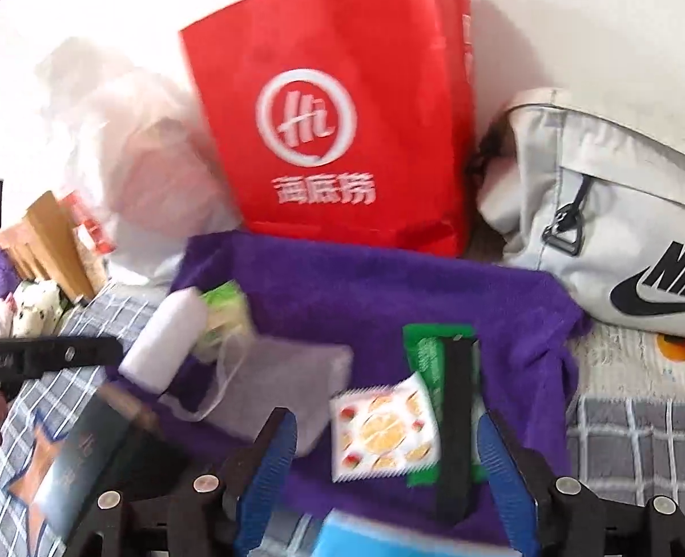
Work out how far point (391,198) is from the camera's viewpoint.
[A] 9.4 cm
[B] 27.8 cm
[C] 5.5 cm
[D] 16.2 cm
[B] 27.8 cm

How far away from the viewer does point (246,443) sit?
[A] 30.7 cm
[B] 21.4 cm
[B] 21.4 cm

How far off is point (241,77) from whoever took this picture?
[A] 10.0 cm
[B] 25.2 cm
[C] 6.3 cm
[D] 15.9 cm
[B] 25.2 cm

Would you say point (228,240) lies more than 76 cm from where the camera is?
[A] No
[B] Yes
[A] No

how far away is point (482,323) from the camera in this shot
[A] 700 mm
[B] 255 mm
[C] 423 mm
[B] 255 mm

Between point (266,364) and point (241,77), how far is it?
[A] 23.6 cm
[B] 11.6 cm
[A] 23.6 cm

